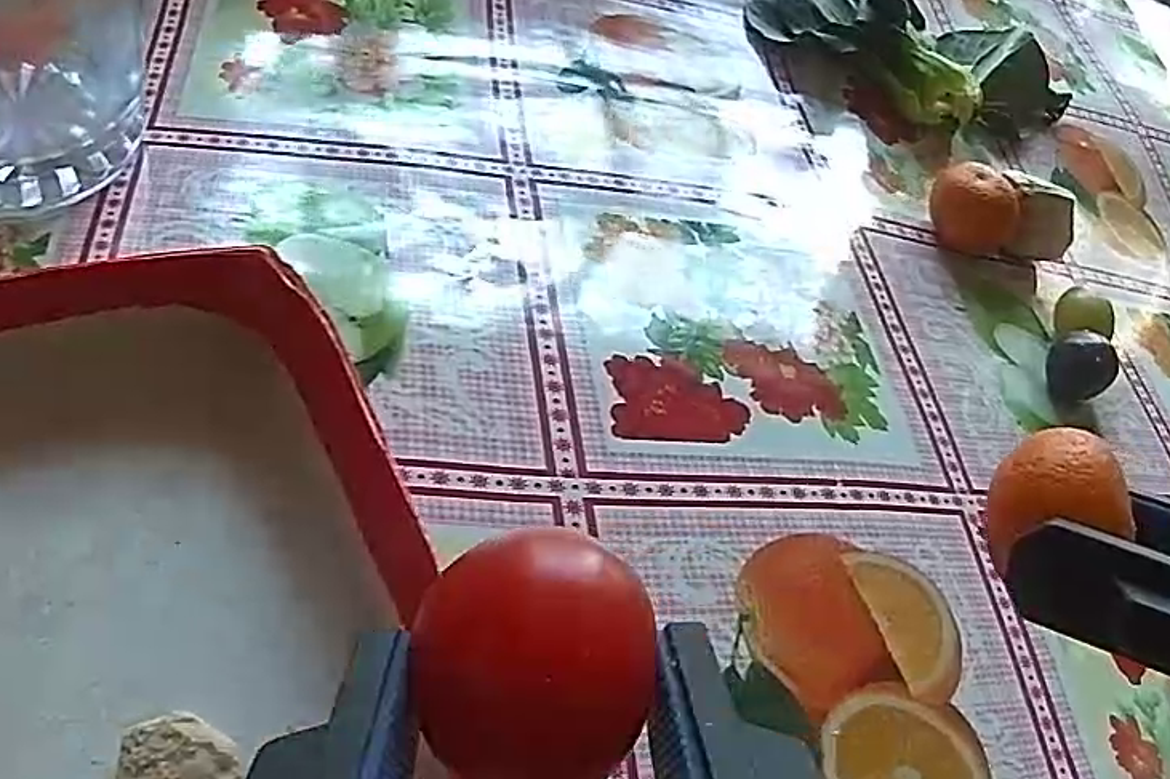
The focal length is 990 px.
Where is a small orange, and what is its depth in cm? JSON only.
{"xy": [1061, 472], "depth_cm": 16.2}
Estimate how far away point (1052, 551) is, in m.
0.152
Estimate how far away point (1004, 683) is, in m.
0.232
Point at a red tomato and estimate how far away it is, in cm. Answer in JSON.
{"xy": [538, 632], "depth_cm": 10.7}
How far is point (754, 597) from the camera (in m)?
0.232
